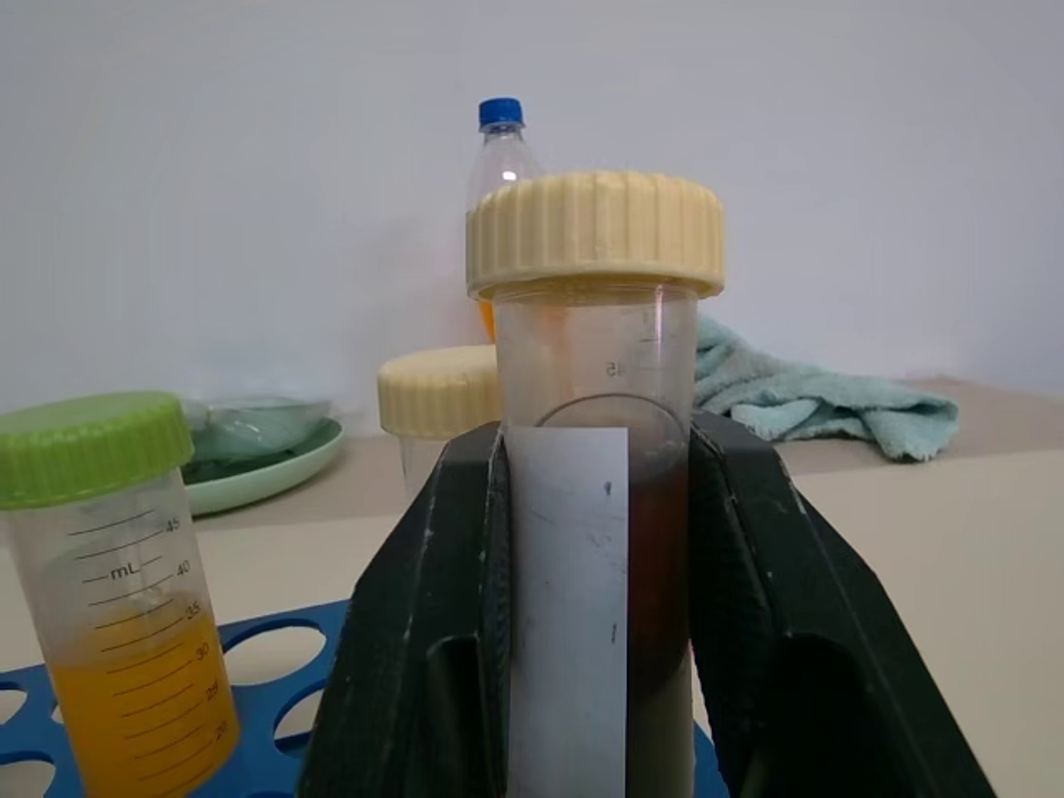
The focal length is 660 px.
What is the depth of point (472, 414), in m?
0.123
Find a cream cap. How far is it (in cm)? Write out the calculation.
Location: (582, 223)
Endpoints: (467, 235), (722, 233)
Size in pixels = √((722 - 467)² + (235 - 233)²) = 255 px
Actual size ≈ 3.0 cm
Distance from the camera = focal length × actual size / size in pixels = 660 × 3.0 / 255 = 7.8 cm
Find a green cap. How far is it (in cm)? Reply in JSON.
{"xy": [75, 449], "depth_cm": 10.8}
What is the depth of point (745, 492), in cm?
7.0
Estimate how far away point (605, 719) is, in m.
0.076
